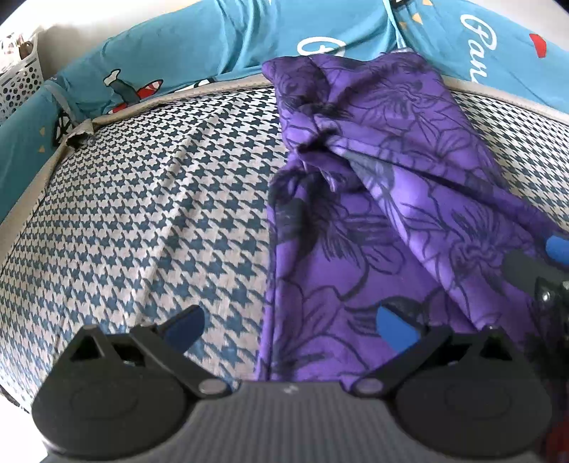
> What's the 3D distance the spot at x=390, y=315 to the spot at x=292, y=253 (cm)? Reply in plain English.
Straight-line distance, the spot at x=390, y=315 to the spot at x=292, y=253: 9.3 centimeters.
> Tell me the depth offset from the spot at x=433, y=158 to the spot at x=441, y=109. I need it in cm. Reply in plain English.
From the viewpoint, the spot at x=441, y=109 is farther than the spot at x=433, y=158 by approximately 2.7 centimeters.
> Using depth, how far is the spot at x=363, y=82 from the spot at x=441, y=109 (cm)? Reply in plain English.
The distance from the spot at x=363, y=82 to the spot at x=441, y=109 is 8.5 centimeters.
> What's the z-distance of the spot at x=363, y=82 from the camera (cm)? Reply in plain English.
Measured from the camera, the spot at x=363, y=82 is 23.3 centimeters away.
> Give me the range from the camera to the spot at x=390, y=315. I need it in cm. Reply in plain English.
From the viewpoint of this photo, the spot at x=390, y=315 is 11.5 centimeters away.
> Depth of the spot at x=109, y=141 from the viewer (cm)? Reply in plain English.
The z-distance from the camera to the spot at x=109, y=141 is 34.8 centimeters.
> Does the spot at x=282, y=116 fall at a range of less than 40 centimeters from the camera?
Yes.
